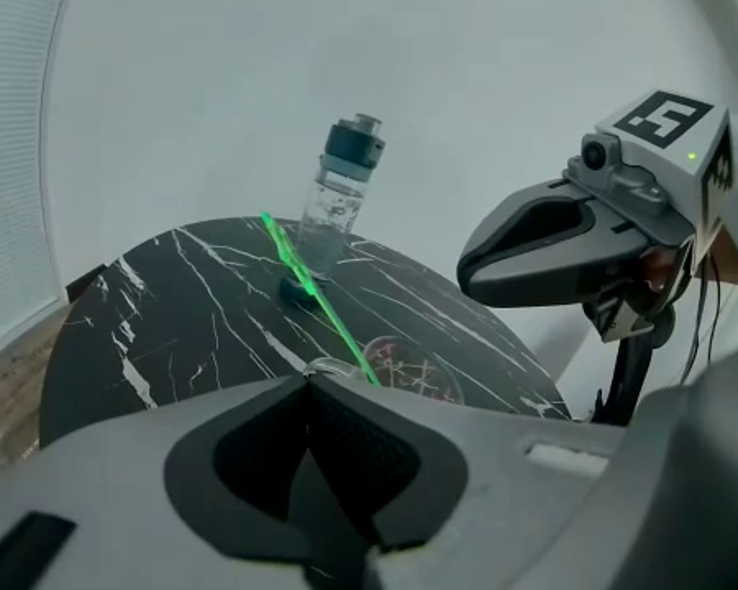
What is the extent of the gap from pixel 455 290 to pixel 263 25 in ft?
3.066

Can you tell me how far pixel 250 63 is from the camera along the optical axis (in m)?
0.459

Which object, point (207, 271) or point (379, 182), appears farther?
point (379, 182)

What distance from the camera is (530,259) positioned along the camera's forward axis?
0.120 m

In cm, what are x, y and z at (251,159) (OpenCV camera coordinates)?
(-34.3, -40.7, 61.3)

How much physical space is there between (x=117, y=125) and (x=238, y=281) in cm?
87.1

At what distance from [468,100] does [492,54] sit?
0.181 metres

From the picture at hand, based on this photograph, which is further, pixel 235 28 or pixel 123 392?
pixel 235 28

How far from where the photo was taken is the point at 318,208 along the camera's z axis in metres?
0.285

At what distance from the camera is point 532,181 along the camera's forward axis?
743 mm

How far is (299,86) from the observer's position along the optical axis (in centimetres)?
52.4

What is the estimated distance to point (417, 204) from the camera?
753 millimetres

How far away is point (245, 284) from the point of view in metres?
0.323

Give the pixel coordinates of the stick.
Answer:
(309, 277)

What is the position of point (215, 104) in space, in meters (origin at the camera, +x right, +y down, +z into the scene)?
(-0.437, -0.569, 0.502)

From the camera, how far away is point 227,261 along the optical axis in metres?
0.345

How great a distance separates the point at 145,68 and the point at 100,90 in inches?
9.47

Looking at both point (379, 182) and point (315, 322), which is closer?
point (315, 322)
